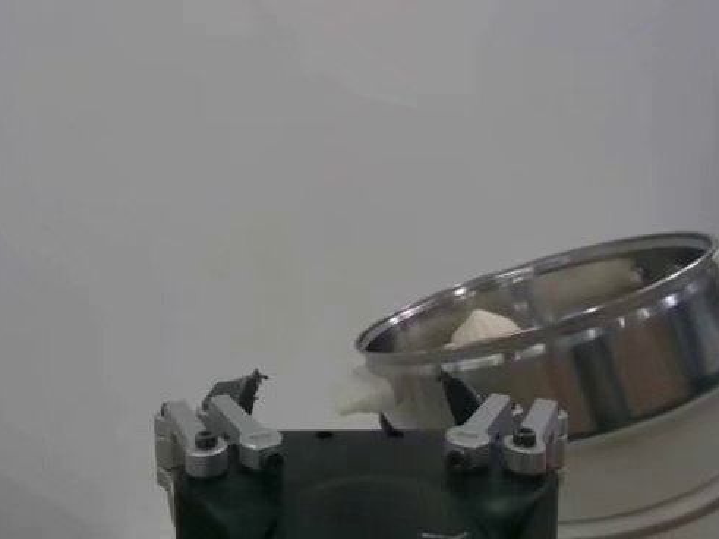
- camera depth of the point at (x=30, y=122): 63.3 centimeters.
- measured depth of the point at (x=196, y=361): 68.1 centimeters.
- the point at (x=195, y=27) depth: 68.7 centimeters.
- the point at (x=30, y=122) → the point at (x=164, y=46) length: 21.5 centimeters.
